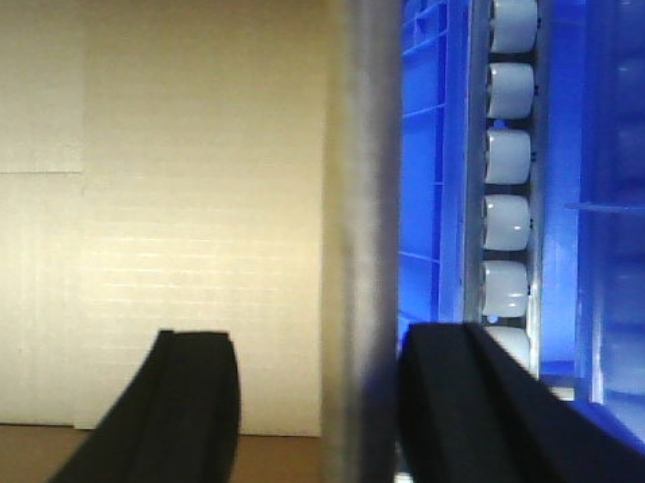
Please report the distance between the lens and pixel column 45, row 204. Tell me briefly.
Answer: In camera coordinates, pixel column 45, row 204 has a depth of 33.2cm.
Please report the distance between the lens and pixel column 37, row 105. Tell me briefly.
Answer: In camera coordinates, pixel column 37, row 105 has a depth of 32.9cm.
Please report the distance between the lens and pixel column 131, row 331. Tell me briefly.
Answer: In camera coordinates, pixel column 131, row 331 has a depth of 33.1cm.
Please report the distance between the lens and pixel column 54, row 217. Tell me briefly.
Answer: In camera coordinates, pixel column 54, row 217 has a depth of 33.2cm.
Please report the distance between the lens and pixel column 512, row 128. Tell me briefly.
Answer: In camera coordinates, pixel column 512, row 128 has a depth of 35.8cm.
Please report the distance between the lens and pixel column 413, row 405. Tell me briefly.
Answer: In camera coordinates, pixel column 413, row 405 has a depth of 10.2cm.
